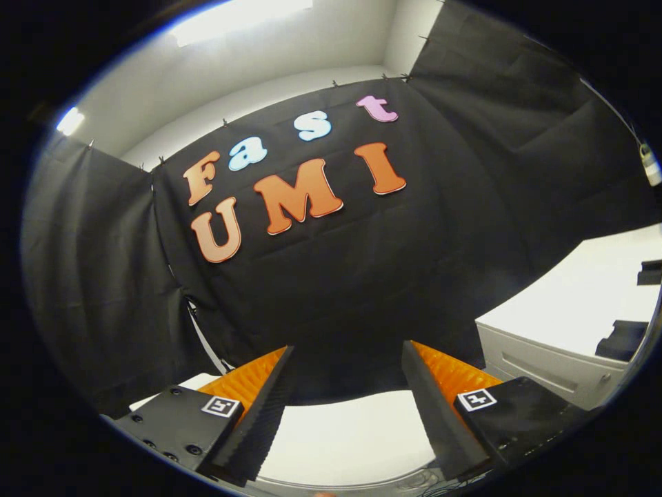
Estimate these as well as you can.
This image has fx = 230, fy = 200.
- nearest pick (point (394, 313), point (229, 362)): Point (394, 313).
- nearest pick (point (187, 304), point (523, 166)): Point (523, 166).
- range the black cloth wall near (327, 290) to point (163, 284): 35.6 inches.
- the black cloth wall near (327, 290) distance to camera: 37.9 inches.
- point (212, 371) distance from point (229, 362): 5.5 inches.
